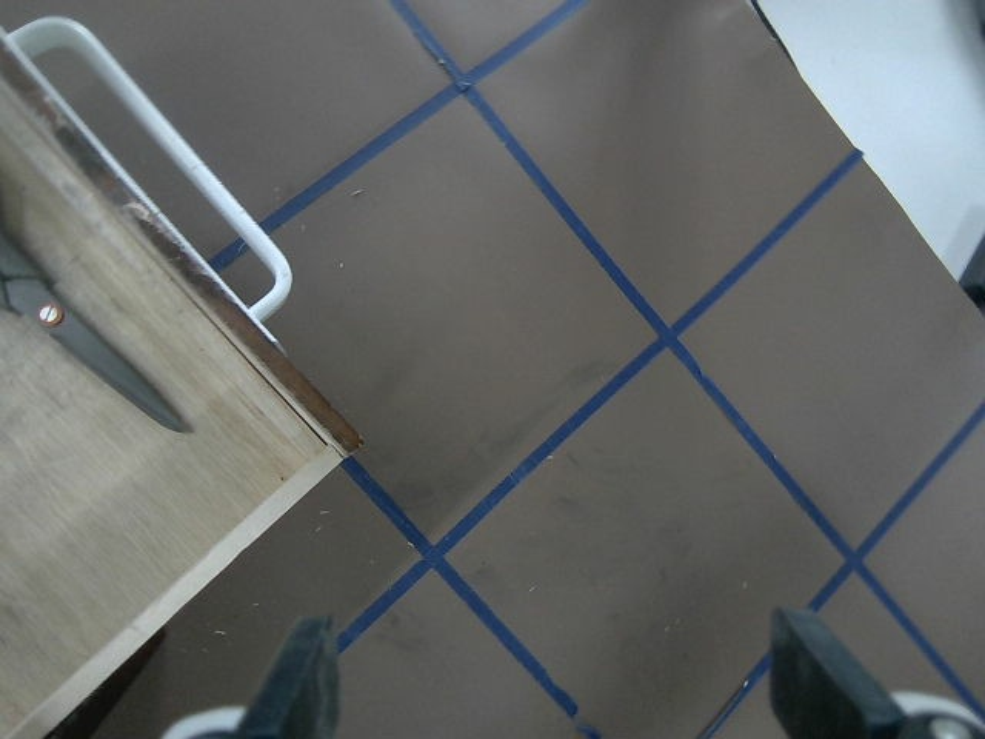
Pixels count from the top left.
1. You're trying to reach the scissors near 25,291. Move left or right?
left
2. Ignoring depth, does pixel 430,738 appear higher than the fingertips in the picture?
no
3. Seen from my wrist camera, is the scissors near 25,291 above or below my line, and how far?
up by 0.077 m
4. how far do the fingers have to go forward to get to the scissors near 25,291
0.177 m
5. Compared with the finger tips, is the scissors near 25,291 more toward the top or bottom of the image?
top
